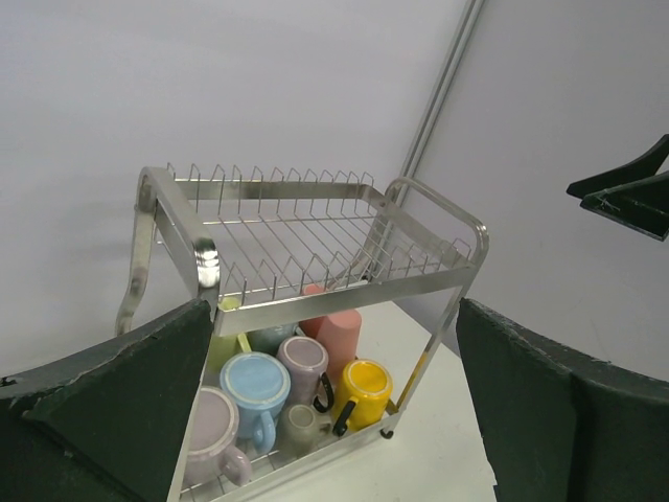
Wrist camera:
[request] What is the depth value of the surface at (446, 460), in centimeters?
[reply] around 71.4 cm
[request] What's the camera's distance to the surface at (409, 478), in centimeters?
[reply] around 66.4 cm
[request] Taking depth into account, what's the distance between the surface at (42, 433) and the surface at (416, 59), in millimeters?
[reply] around 918 mm
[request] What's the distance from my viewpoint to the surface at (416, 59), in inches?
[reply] around 33.2 in
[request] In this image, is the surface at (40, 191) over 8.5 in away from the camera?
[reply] yes
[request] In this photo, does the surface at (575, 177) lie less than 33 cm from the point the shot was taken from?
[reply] no
